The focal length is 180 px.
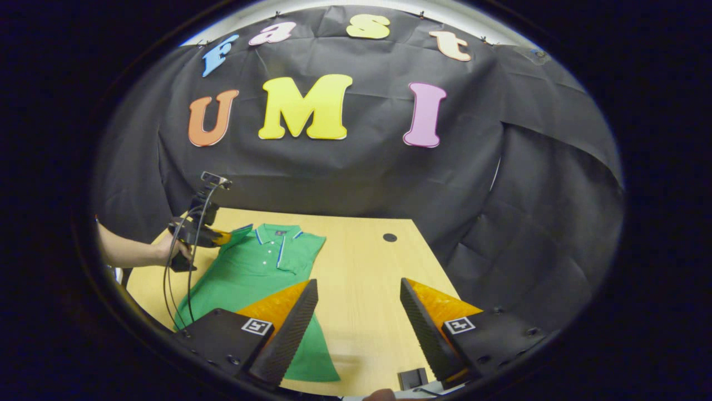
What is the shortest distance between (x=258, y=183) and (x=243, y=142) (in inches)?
8.31

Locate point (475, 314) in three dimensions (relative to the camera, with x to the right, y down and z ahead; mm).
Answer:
(68, 71, 65)

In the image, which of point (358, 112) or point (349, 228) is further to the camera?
point (349, 228)

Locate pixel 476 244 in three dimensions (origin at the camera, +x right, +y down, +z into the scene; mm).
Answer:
(623, 228, 753)

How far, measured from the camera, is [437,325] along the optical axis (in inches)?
2.76

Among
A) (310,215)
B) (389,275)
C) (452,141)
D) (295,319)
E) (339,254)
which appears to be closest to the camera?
(295,319)

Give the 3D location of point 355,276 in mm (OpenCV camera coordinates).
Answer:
(-1, 221, 455)

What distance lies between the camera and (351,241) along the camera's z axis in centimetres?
61.2

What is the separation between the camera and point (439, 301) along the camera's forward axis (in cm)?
9.6

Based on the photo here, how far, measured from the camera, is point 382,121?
58.3 cm

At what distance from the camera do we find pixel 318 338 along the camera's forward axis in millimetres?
260

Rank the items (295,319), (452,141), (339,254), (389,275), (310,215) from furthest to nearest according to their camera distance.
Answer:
(310,215) → (452,141) → (339,254) → (389,275) → (295,319)

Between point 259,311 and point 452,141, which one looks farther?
point 452,141

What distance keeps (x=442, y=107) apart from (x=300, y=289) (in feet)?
2.503

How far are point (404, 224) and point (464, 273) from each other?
523 millimetres

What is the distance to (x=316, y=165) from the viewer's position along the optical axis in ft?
2.150

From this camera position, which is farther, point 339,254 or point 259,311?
point 339,254

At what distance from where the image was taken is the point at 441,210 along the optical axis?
76.4 centimetres

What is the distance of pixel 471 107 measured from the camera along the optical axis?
526 mm

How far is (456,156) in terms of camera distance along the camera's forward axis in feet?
2.087

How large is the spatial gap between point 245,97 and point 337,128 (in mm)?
439

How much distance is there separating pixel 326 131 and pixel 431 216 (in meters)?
0.616

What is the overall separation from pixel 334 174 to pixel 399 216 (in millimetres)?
356
